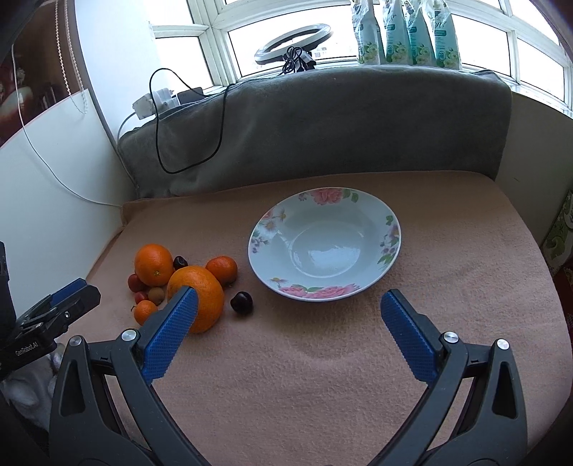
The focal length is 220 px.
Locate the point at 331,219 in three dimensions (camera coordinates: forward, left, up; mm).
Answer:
(301, -60, 10)

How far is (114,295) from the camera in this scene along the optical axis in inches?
11.54

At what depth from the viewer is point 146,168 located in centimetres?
44.4

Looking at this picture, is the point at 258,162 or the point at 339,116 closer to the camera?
the point at 339,116

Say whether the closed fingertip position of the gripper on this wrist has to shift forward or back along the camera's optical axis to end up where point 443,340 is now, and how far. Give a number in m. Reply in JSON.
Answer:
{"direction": "back", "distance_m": 0.070}

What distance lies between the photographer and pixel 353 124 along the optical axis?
0.30 metres

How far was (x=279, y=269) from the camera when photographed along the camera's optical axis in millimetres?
251

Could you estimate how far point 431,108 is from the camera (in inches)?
9.69

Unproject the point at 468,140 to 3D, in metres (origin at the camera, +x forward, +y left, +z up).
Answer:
(0.256, -0.302, 0.144)

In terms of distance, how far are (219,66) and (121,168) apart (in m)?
0.77

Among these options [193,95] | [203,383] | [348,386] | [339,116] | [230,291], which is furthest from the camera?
[193,95]

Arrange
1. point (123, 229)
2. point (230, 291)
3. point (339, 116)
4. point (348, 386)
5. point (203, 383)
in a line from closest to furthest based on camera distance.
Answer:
point (348, 386), point (203, 383), point (230, 291), point (339, 116), point (123, 229)

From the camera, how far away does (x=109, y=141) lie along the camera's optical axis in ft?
1.32

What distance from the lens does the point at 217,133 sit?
1.138 ft

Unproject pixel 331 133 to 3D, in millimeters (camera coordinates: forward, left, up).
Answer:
(312, -67, 142)

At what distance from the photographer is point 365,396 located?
0.14m

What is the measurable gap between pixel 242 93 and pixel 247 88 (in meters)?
0.01

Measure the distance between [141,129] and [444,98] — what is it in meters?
0.59

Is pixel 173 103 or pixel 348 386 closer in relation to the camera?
pixel 348 386

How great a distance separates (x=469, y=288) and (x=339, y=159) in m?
0.27

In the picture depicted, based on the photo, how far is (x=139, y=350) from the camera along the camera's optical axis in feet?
0.19

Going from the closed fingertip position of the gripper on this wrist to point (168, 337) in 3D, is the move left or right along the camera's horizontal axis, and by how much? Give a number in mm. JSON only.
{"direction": "left", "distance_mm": 51}

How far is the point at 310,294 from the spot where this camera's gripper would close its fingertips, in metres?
0.08

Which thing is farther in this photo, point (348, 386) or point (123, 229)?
point (123, 229)

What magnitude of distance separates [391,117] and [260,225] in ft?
0.82

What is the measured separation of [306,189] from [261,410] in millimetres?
322

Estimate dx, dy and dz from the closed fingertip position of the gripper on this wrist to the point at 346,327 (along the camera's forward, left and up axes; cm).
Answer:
(6.3, -5.6, -6.1)
